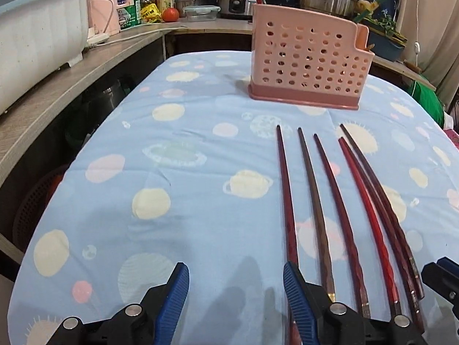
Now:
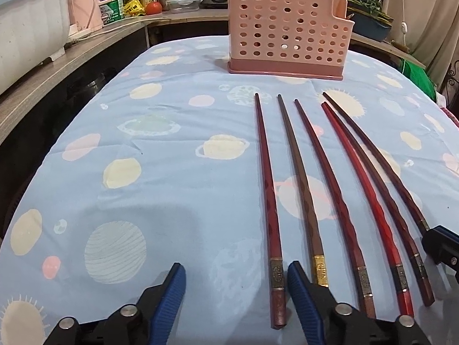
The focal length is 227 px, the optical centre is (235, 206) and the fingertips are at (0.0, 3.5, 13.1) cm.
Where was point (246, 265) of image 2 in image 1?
[269, 301]
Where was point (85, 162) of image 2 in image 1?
[111, 186]
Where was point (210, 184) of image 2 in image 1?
[238, 223]
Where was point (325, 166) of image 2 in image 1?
[340, 207]
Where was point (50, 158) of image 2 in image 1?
[72, 176]
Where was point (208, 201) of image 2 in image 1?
[236, 240]
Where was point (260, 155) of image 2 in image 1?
[283, 195]
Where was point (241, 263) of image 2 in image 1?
[266, 299]
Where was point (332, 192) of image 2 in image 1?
[345, 234]
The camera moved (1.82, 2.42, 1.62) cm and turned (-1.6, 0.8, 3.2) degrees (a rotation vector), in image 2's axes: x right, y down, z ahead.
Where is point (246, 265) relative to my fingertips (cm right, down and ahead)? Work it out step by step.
In image 1: (269, 301)
Lens distortion: too large to triangulate
Depth ≈ 12.8 cm
Right of the camera = (x − centre x) × depth ÷ focal length = (246 − 235) × 12.8 ÷ 227 = 0.6 cm
Down from the camera = (y − centre y) × depth ÷ focal length = (265 − 206) × 12.8 ÷ 227 = 3.3 cm
From the fingertips = (right, down, depth) − fingertips = (0.6, 3.3, 12.8) − (0.0, 3.5, 13.1) = (0.6, -0.2, -0.3) cm
Between the fingers? yes
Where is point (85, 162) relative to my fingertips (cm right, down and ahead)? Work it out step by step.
In image 1: (111, 186)
Lens distortion: too large to triangulate
Depth ≈ 17.9 cm
Right of the camera ≈ -14.3 cm
Down from the camera ≈ -4.3 cm
From the fingertips = (right, down, depth) − fingertips = (-14.3, -4.3, 17.9) − (0.0, 3.5, 13.1) = (-14.3, -7.8, 4.8) cm
Between the fingers? no
